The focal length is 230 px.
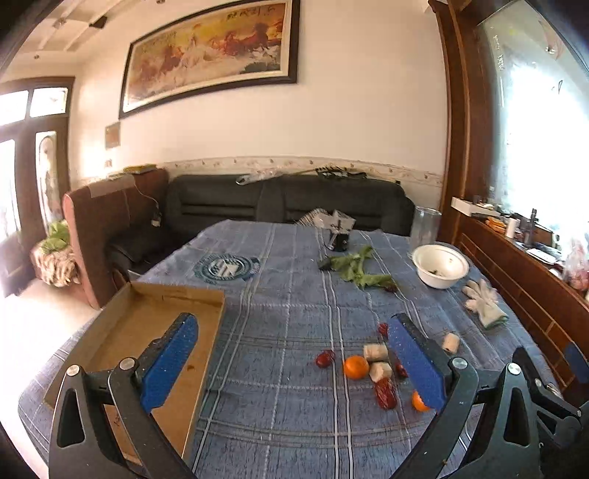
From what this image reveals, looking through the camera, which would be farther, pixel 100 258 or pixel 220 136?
pixel 220 136

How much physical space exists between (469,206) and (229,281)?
1.098m

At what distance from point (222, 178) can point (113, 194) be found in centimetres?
82.4

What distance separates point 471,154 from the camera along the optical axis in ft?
2.956

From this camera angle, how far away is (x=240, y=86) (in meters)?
1.391

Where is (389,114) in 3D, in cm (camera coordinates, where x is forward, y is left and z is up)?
(133.8, -70.0, 97.5)

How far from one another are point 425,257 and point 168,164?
6.750 ft

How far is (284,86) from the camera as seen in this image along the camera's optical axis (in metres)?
1.376

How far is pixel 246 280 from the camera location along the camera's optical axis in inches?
18.67

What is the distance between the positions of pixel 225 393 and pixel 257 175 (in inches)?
56.32

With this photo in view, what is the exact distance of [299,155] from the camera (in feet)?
5.157

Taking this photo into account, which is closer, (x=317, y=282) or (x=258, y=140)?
(x=317, y=282)

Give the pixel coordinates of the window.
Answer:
(533, 121)

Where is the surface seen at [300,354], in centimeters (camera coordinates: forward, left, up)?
(29.9, -1.1, -15.2)

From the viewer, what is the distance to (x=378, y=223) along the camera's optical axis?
4.578 feet

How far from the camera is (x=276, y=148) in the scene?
62.02 inches

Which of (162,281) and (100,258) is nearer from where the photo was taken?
(162,281)

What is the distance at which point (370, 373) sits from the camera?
0.847 ft
